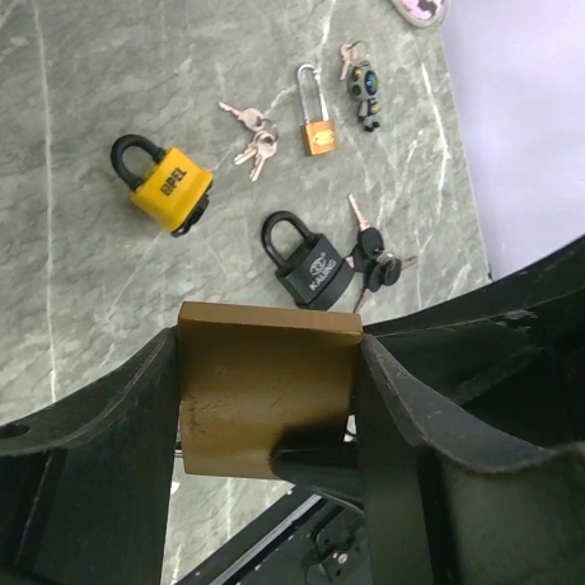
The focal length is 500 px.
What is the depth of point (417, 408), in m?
0.09
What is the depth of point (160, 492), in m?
0.10
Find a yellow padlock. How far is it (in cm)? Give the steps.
Position in the image: (173, 191)
Opposite edges: (111, 146), (202, 212)
Apparent size = √((202 - 111)² + (212 - 146)²) = 112 px
Actual size ≈ 7.0 cm
Distance = focal length · actual size / apparent size = 500 · 7.0 / 112 = 31.2 cm
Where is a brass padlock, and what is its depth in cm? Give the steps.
Position in the image: (319, 132)
Opposite edges: (310, 64), (322, 152)
Apparent size = √((322 - 310)² + (152 - 64)²) = 89 px
Actual size ≈ 7.5 cm
Distance = focal length · actual size / apparent size = 500 · 7.5 / 89 = 42.1 cm
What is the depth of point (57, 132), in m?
0.31
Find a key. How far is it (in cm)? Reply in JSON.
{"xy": [249, 117], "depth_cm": 38.4}
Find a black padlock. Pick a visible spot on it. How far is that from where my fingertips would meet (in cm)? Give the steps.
Where the fingertips would meet: at (274, 342), depth ≈ 14.9 cm
Black padlock: at (314, 274), depth ≈ 40.3 cm
Forward = object depth - fingertip depth = 40.3 - 14.9 = 25.4 cm
Right of the fingertips ≈ 2.2 cm
Down from the fingertips ≈ -2.5 cm
Straight-line distance = √(forward² + right² + down²) = √(25.4² + 2.2² + (-2.5)²) = 25.6 cm
